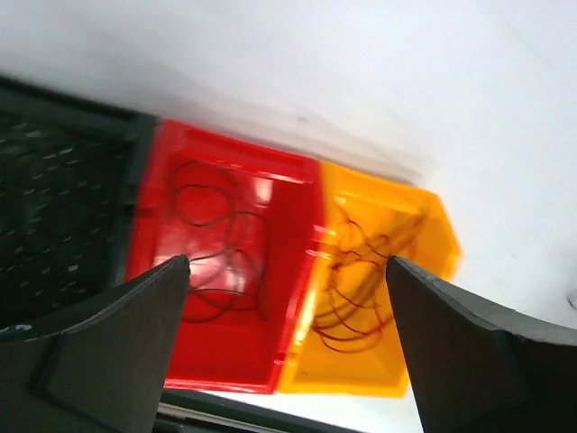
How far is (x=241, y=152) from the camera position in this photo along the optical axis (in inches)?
9.73

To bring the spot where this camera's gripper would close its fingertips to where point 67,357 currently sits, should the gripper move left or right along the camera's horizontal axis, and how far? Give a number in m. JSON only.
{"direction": "left", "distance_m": 0.042}

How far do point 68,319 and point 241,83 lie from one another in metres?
0.23

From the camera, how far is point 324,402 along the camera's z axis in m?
0.38

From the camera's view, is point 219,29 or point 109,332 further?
point 219,29

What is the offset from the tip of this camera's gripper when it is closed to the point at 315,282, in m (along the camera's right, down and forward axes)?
(0.019, 0.025, 0.098)

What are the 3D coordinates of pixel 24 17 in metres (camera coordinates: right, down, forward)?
(-0.170, -0.131, 0.224)

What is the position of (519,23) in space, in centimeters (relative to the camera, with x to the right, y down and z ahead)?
(20.7, -18.0, 31.6)

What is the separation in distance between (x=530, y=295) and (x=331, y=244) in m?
0.33

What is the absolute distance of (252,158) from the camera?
24.9 cm

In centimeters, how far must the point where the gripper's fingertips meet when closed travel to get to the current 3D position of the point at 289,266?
11.2

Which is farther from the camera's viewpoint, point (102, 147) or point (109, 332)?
point (102, 147)

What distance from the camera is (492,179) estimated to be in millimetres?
359

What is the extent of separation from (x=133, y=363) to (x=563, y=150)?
0.45 metres

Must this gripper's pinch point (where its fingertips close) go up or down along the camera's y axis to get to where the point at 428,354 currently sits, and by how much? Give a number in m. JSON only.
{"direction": "down", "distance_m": 0.022}

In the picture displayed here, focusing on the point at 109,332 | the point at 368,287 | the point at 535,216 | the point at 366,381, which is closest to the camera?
the point at 109,332

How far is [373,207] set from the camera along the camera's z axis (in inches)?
12.89

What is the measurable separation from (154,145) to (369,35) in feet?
0.63

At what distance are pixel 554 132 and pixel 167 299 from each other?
41.4cm

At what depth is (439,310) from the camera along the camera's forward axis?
0.10 metres

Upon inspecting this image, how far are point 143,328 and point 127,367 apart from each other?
0.48 inches

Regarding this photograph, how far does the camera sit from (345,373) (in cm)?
29.8

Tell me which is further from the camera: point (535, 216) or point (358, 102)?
point (535, 216)

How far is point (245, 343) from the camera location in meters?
0.29

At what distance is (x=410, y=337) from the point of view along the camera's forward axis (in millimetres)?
120

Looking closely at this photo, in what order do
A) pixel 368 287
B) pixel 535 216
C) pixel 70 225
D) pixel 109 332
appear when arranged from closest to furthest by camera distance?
pixel 109 332
pixel 70 225
pixel 368 287
pixel 535 216

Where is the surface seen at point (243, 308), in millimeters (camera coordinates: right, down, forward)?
(-42, 76, 312)
